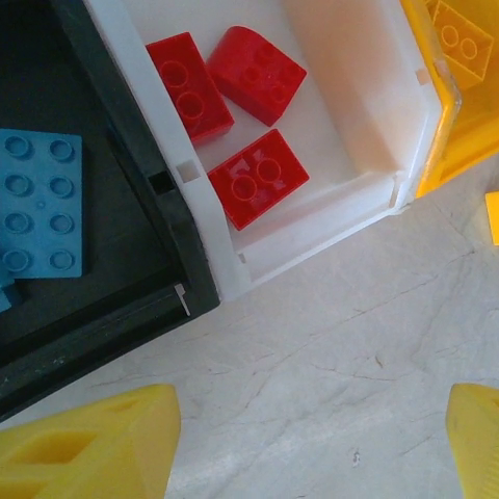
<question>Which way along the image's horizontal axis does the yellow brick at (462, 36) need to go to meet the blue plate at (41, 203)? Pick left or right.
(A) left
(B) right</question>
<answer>(A)</answer>
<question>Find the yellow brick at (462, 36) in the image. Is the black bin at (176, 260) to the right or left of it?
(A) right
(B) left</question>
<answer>(B)</answer>
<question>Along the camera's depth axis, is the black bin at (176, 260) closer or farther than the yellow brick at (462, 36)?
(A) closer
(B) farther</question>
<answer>(A)</answer>
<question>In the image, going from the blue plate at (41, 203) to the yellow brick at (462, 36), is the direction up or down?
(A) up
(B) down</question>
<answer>(A)</answer>
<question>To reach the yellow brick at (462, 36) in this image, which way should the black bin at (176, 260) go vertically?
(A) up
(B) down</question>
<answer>(A)</answer>
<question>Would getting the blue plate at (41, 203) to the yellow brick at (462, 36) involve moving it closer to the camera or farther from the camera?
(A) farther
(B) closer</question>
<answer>(A)</answer>
